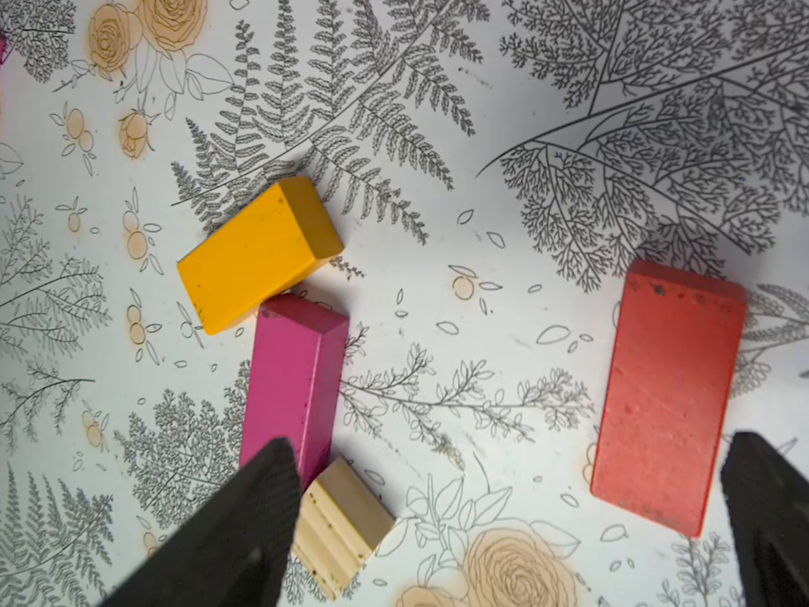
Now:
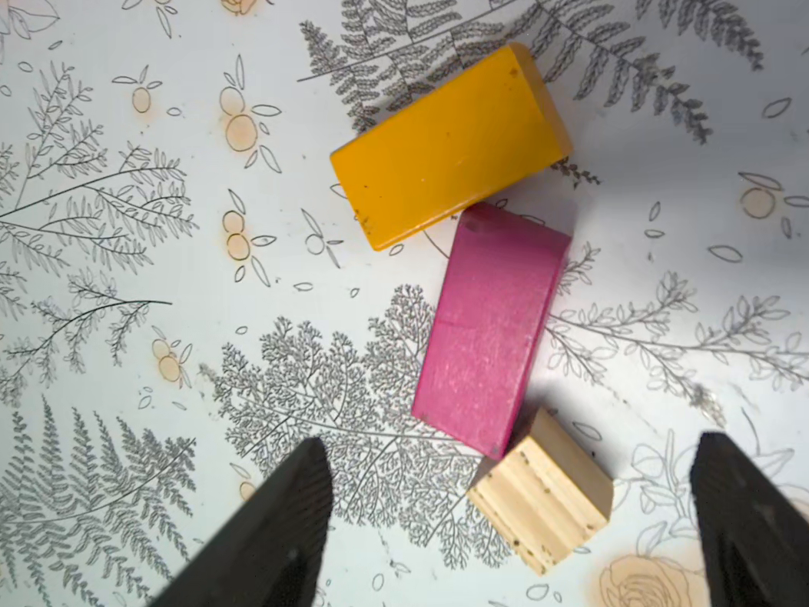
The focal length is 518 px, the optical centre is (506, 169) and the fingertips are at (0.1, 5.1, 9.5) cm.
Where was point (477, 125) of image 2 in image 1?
[264, 238]
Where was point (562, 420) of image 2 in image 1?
[357, 468]
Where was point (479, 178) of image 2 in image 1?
[270, 276]
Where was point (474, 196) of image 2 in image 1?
[269, 290]
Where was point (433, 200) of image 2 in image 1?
[242, 294]
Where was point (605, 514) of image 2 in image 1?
[372, 545]
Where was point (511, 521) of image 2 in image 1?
[309, 553]
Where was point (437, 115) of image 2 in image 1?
[239, 230]
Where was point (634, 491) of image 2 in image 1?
[410, 528]
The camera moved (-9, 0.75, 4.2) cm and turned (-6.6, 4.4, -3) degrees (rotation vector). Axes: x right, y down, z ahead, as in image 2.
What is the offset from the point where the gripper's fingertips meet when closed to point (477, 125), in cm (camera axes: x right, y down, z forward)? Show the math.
In image 1: (264, 238)
Lens distortion: small
Without the rotation = (264, 238) rotated by (6.6, -4.4, 3) degrees = (214, 165)
Disparity in x = 214 - 477 = -263 px
Pixels from centre = 214 - 506 = -292 px
Depth = (focal length * move right - pixels from centre * move ahead) / disparity = (518 * (-9) - (-292) * 4.2) / (-263) = (-4662 - (-1226.4)) / (-263) = -3435.6 / (-263) = 13.1 cm
Right of the camera = (x - centre x) * depth / focal length = (477 - 506) * 13.1 / 518 = -0.7 cm
Down from the camera = (y - centre y) * depth / focal length = (125 - 169) * 13.1 / 518 = -1.1 cm
From the fingertips = (right, down, depth) - fingertips = (-0.7, -1.1, 13.1) - (0.1, 5.1, 9.5) = (-0.8, -6.2, 3.6) cm
Between the fingers? no
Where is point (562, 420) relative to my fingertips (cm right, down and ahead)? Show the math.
In image 1: (357, 468)
Lens distortion: small
Without the rotation = (357, 468) rotated by (6.6, -4.4, 3) degrees = (309, 391)
Disparity in x = 309 - 562 = -253 px
Pixels from centre = 309 - 506 = -197 px
Depth = (focal length * move right - pixels from centre * move ahead) / disparity = (518 * (-9) - (-197) * 4.2) / (-253) = (-4662 - (-827.4)) / (-253) = -3834.6 / (-253) = 15.2 cm
Right of the camera: about 1.6 cm
Down from the camera: about 6.8 cm
From the fingertips = (right, down, depth) - fingertips = (1.6, 6.8, 15.2) - (0.1, 5.1, 9.5) = (1.5, 1.7, 5.7) cm
Between the fingers? no
